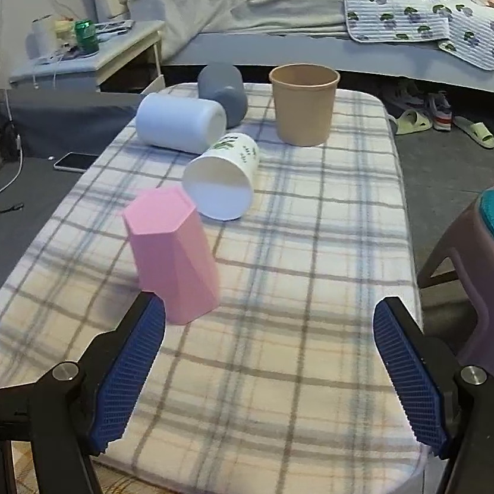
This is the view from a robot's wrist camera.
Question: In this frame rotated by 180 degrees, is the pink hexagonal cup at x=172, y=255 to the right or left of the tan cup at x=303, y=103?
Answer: right

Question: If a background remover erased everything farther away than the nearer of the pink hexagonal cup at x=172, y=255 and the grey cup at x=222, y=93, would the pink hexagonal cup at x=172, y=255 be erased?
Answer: no

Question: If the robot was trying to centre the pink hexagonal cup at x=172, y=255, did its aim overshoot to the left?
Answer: no

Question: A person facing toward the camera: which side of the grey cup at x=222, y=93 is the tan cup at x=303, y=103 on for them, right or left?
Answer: left

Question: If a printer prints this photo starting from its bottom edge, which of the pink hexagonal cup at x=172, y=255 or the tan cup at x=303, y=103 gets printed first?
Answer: the pink hexagonal cup

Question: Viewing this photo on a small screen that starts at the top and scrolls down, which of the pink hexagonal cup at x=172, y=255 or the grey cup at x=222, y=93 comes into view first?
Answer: the grey cup

